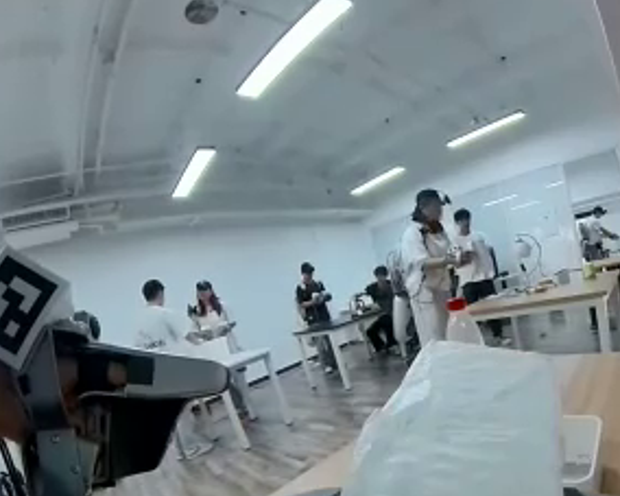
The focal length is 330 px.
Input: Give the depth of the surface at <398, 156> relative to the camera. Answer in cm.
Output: 612.0
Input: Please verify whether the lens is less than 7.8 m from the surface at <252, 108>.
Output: Yes.
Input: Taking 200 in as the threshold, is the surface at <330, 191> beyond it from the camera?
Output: Yes.
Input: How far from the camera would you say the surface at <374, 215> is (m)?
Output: 6.637
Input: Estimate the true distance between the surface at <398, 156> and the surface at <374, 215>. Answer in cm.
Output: 122.6
